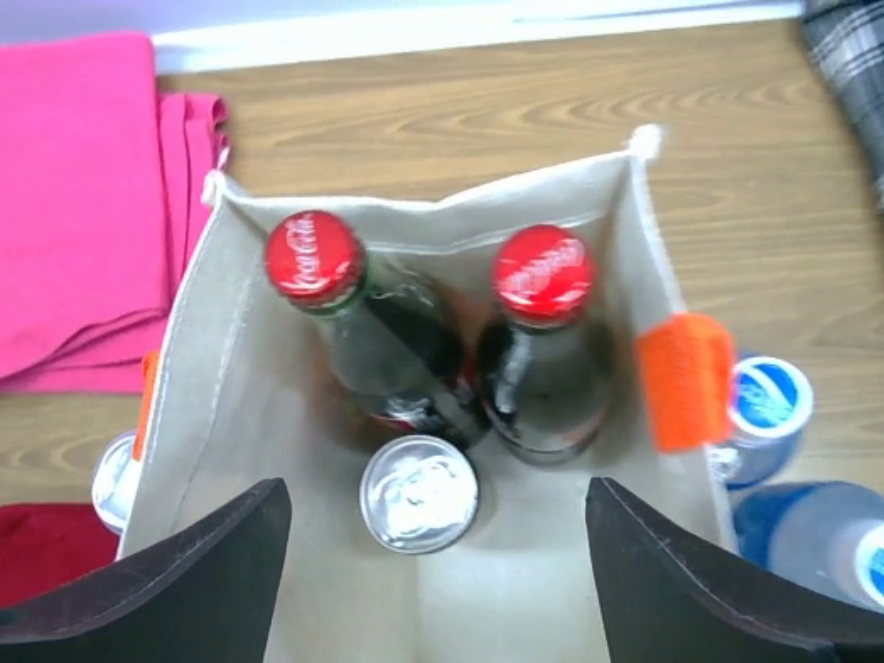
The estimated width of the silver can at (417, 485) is 5.5cm.
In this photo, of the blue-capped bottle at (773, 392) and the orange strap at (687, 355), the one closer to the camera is the orange strap.
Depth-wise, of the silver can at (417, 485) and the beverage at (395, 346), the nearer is the beverage.
